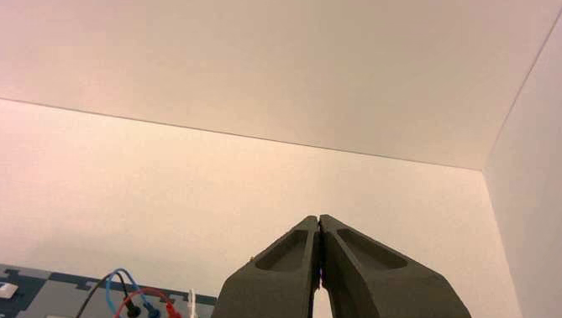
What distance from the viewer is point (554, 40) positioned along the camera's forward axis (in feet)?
1.652

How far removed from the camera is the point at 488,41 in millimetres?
537

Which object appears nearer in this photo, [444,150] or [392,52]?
[392,52]

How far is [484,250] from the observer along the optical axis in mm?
541

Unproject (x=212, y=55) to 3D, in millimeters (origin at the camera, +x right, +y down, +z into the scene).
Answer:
(-121, -186, 655)

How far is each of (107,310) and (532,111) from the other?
2.100 ft

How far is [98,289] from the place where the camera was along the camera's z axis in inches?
15.93

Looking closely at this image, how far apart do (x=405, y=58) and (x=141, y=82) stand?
50.2cm

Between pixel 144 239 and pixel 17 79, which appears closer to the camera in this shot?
pixel 144 239

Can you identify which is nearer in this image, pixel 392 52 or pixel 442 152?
pixel 392 52

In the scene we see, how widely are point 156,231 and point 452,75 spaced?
21.30 inches

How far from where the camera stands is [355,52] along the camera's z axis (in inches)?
23.33

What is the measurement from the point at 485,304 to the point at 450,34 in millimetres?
402

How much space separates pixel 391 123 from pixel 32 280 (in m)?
0.581

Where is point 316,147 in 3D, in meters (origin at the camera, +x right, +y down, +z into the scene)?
(0.072, -0.023, 0.721)

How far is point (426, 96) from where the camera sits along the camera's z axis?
24.06 inches

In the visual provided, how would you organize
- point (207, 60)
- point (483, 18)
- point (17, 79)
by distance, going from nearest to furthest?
point (483, 18)
point (207, 60)
point (17, 79)

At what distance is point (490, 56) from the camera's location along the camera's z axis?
55.0cm

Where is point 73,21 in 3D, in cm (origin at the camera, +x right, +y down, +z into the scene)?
(-38.0, -25.3, 67.7)

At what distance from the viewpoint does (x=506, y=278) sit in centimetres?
50.6

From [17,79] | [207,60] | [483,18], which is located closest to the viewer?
[483,18]

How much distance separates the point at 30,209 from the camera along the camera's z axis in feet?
1.962

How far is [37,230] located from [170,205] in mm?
200
